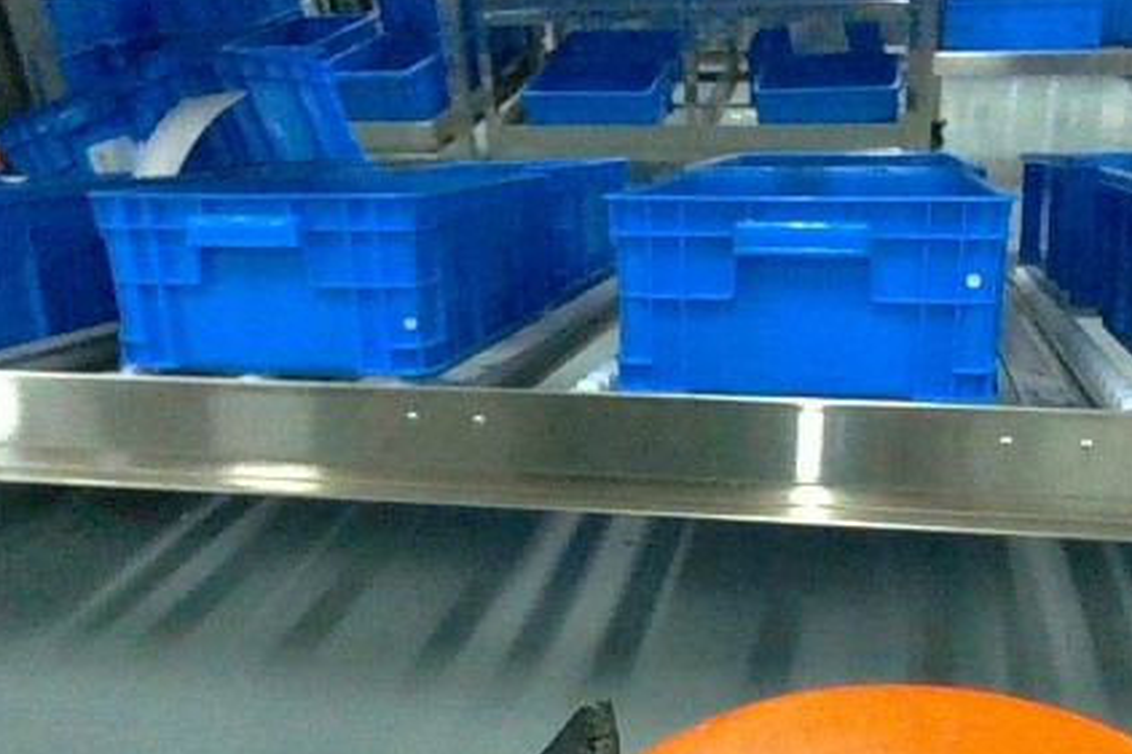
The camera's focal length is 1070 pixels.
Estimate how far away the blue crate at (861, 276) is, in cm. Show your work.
Actual span ≈ 29.1 cm
Opposite edges: (621, 268), (1001, 282)
Apparent span = √((1001 − 621)² + (282 − 268)²) = 380 px
Depth = focal length × actual span / apparent span = 1070 × 29.1 / 380 = 81.9 cm
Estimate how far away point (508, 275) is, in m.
1.17
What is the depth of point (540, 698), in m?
1.08
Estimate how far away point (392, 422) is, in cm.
85.1
